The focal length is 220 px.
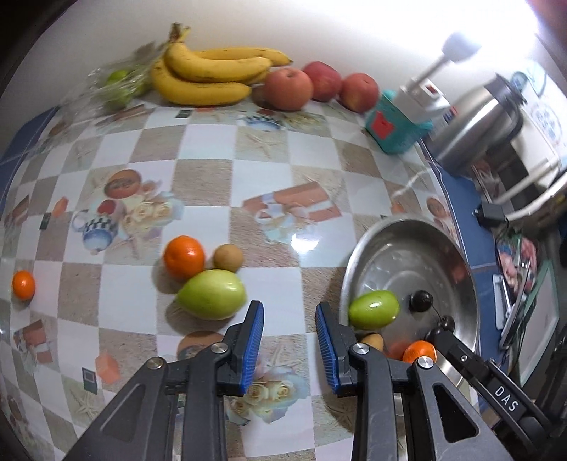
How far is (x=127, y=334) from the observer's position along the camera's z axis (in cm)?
14.6

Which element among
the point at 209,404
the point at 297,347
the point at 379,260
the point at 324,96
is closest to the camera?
the point at 209,404

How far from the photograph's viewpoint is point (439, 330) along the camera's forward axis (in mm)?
196

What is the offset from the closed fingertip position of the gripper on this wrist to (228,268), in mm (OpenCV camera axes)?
(-47, -20, 42)

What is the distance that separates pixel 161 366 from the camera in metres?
0.064

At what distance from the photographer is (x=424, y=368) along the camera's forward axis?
0.058m

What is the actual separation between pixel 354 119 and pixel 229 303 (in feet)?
1.170

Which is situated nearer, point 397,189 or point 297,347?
point 297,347

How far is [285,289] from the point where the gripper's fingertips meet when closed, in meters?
0.066

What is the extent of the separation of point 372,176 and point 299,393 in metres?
0.277

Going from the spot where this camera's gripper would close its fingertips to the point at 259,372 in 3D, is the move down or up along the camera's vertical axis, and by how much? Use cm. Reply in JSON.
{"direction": "down", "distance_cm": 7.1}

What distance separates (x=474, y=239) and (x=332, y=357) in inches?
16.78

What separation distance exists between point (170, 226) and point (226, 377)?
0.545 feet

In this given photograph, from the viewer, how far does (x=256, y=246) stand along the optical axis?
0.203m

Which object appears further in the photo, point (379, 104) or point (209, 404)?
point (379, 104)

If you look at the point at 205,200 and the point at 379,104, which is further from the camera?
the point at 379,104

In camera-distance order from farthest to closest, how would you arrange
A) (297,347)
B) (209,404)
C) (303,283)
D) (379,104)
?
(379,104)
(303,283)
(297,347)
(209,404)

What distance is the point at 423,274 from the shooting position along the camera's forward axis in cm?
24.3

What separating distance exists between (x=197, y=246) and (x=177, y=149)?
5.58 inches

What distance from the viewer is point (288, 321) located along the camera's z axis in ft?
0.614

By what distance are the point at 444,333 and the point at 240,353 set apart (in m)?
0.172

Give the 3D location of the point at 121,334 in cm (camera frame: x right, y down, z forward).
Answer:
(-15.0, 7.7, 14.4)

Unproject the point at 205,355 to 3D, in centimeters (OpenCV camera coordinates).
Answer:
(-3.2, 4.1, 7.3)

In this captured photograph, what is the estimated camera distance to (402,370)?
0.065 meters

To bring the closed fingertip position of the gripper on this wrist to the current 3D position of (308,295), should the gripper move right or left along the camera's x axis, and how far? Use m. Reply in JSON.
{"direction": "right", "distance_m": 0.020}

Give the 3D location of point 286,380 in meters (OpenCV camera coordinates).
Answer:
(0.000, 0.116, 0.168)

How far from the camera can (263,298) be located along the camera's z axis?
189mm
